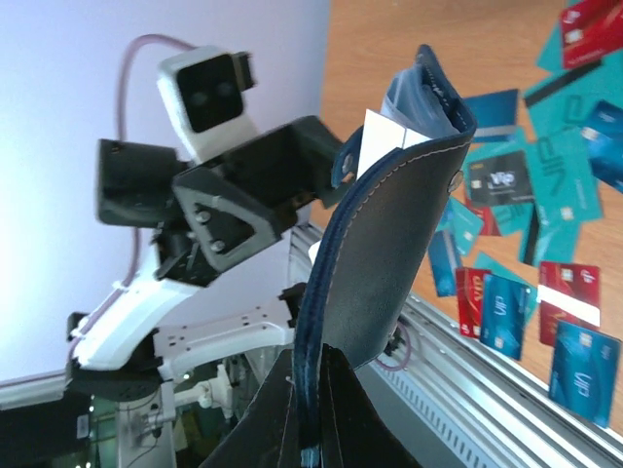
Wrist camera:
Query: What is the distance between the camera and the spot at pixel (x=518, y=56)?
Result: Maybe 38.7 cm.
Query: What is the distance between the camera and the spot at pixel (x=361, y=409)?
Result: Maybe 6.3 cm.
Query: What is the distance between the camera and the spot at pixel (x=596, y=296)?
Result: Maybe 33.9 cm.
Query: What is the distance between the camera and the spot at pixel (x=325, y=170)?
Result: Maybe 26.1 cm.
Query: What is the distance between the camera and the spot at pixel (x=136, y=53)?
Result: Maybe 65.4 cm.
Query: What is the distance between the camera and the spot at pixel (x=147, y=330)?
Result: Maybe 44.0 cm.
